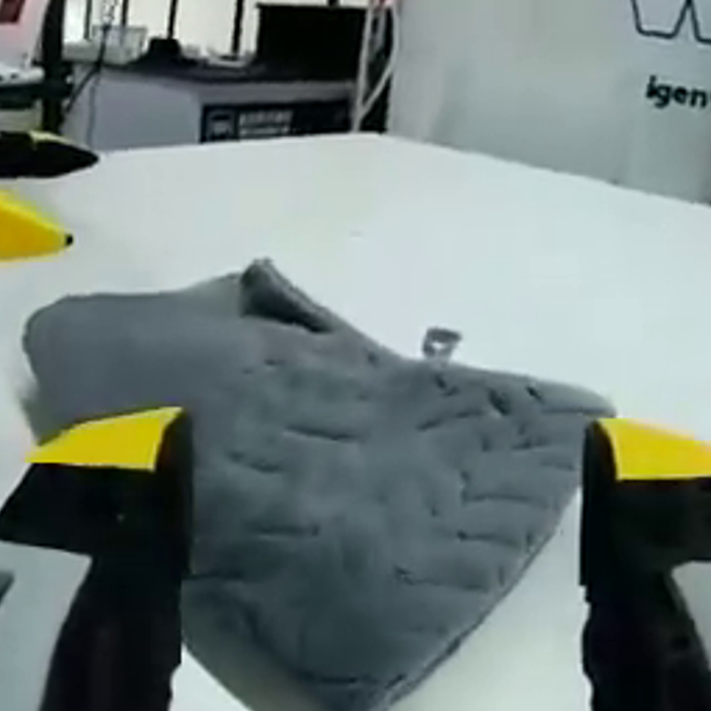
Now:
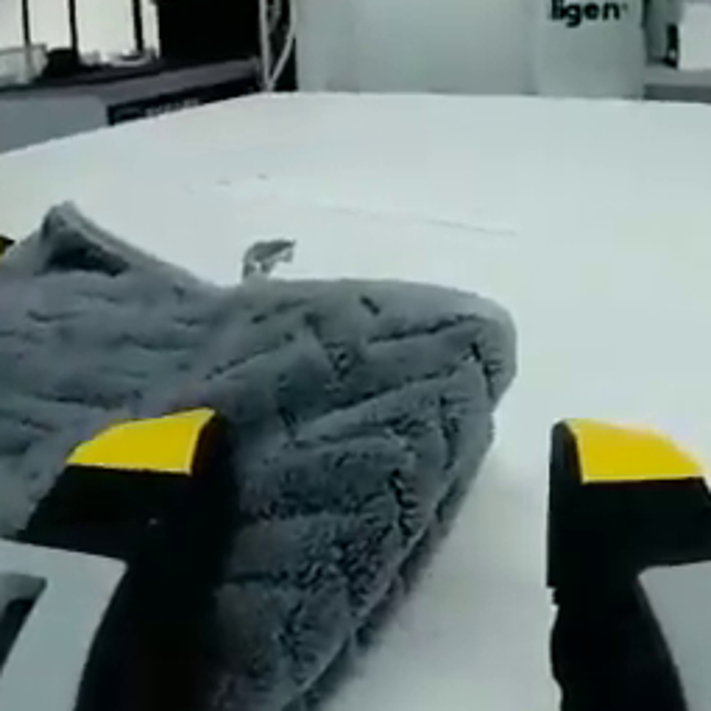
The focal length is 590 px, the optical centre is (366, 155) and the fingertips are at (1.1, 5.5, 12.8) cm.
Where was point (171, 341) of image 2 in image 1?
[371, 398]
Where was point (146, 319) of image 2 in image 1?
[348, 376]
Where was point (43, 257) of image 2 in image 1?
[243, 302]
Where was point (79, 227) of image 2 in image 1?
[279, 283]
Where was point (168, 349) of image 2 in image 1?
[371, 404]
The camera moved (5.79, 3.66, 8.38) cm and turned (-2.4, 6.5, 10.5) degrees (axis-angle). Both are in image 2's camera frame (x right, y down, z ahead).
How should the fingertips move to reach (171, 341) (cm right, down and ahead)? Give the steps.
Match in image 1: (371, 398)
Lens distortion: too large to triangulate
Estimated depth ≈ 18.0 cm
Right of the camera ≈ -6.4 cm
Down from the camera ≈ 6.1 cm
Offset = (right, down, depth) - fingertips = (-6.4, 6.1, 18.0) - (1.1, 5.5, 12.8) = (-7.5, 0.6, 5.2) cm
Between the fingers? no
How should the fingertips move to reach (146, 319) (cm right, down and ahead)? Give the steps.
Match in image 1: (348, 376)
Lens distortion: too large to triangulate
Estimated depth ≈ 19.3 cm
Right of the camera ≈ -7.8 cm
Down from the camera ≈ 5.8 cm
Offset = (right, down, depth) - fingertips = (-7.8, 5.8, 19.3) - (1.1, 5.5, 12.8) = (-8.9, 0.3, 6.5) cm
Between the fingers? no
